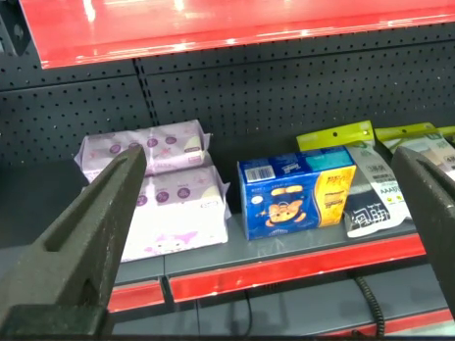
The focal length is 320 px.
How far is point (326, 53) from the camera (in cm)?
62.9
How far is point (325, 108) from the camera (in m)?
0.715
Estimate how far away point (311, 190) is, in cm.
46.6
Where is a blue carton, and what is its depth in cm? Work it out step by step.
Location: (296, 193)
Edges: (242, 201), (352, 184)
Apparent size = sqrt((352 - 242)**2 + (201 - 184)**2) = 111 px
Actual size ~ 16.6 cm
Depth = focal length * actual size / apparent size = 320 * 16.6 / 111 = 47.9 cm
